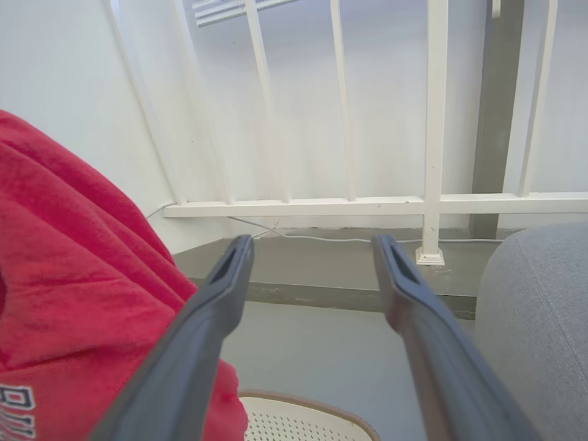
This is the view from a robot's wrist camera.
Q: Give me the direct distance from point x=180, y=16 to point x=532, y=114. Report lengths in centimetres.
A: approx. 87.0 cm
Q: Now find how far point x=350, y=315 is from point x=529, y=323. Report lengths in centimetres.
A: approx. 48.9 cm
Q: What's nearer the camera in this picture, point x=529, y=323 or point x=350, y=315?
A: point x=529, y=323
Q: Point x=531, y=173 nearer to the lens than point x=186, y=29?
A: yes
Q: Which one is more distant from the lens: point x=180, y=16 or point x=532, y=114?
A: point x=180, y=16
